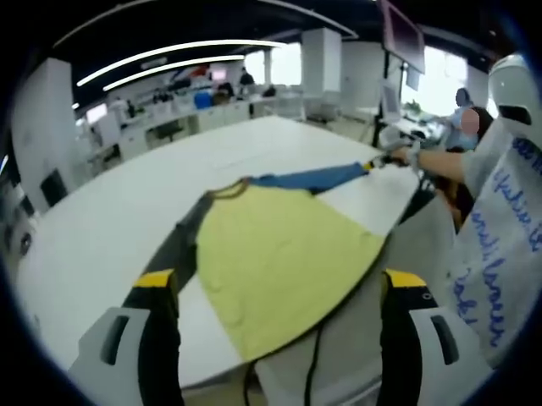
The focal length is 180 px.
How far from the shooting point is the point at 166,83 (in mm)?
4286

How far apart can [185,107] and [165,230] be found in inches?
92.86

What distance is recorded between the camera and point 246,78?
411.9 cm

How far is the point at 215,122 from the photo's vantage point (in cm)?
228.6

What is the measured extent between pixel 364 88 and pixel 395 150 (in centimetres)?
480.2

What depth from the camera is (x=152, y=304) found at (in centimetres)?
6.1

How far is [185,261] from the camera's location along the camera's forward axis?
327 millimetres

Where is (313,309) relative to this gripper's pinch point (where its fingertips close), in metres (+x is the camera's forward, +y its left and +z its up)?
(0.128, -0.061, -0.136)

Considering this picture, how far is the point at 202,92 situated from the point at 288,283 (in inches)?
105.48

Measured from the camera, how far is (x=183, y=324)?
0.22 metres

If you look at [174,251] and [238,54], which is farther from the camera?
[238,54]

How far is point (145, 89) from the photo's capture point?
3.96 meters

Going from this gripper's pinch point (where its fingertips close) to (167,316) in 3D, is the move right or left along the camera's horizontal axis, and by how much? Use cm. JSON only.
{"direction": "left", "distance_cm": 5.5}

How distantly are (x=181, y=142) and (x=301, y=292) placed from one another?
1.05 meters

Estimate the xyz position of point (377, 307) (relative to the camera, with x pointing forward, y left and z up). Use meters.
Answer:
(0.242, -0.177, -0.197)

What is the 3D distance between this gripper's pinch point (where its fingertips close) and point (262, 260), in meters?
0.23

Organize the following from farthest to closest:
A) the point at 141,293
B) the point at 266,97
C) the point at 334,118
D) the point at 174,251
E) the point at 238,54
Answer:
the point at 238,54 → the point at 334,118 → the point at 266,97 → the point at 174,251 → the point at 141,293

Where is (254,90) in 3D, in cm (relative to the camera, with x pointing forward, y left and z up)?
(370.0, 56.5, 255.6)

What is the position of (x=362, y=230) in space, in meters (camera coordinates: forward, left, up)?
(0.391, -0.202, -0.078)

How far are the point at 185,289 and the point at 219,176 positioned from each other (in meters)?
0.42

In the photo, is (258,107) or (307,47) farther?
(307,47)

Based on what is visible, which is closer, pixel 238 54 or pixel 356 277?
pixel 356 277

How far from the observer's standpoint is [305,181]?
563 millimetres

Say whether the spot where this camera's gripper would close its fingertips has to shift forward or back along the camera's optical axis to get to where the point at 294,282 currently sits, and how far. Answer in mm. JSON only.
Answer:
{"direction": "forward", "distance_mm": 174}

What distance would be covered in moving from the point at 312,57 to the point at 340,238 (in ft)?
15.88

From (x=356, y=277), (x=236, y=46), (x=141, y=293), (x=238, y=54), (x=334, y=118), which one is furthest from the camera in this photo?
(x=238, y=54)

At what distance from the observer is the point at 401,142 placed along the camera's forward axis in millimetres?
447
